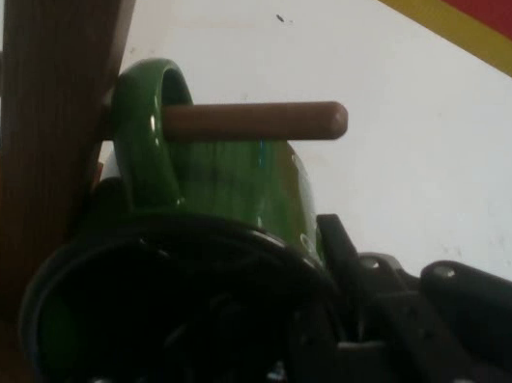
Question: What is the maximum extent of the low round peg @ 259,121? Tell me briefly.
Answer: About 45 millimetres.

